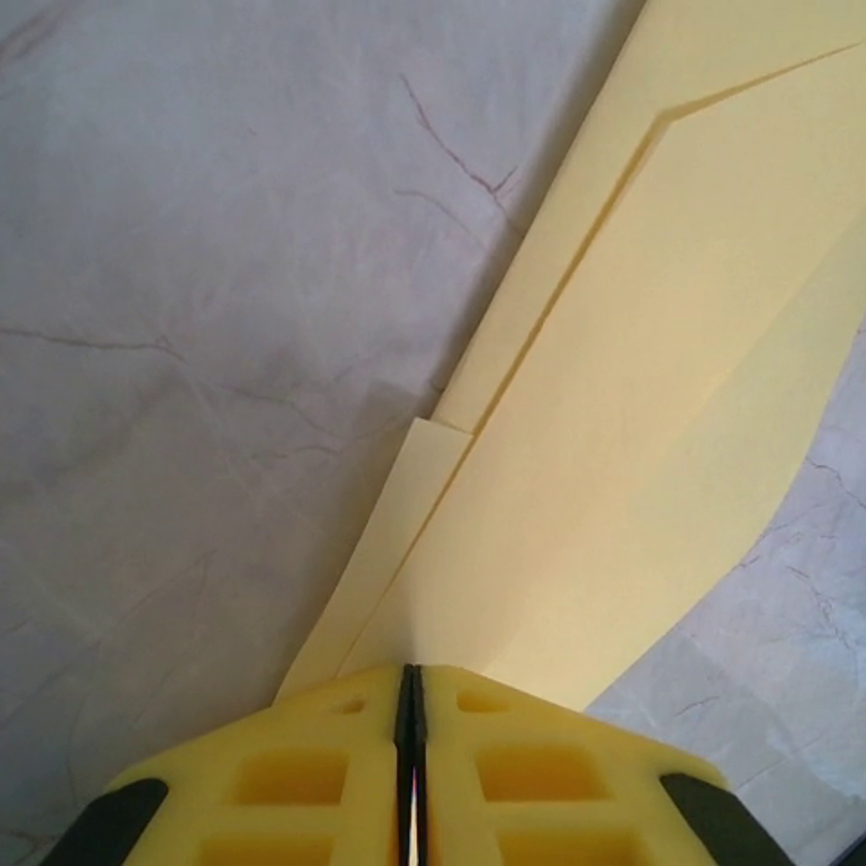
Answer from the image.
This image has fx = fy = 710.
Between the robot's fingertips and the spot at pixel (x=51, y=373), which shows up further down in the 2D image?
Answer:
The robot's fingertips.
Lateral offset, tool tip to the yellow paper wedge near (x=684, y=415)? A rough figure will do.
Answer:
Right by 4 centimetres.
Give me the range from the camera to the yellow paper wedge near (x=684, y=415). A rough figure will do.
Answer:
11 centimetres.
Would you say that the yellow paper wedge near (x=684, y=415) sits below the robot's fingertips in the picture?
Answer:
No.
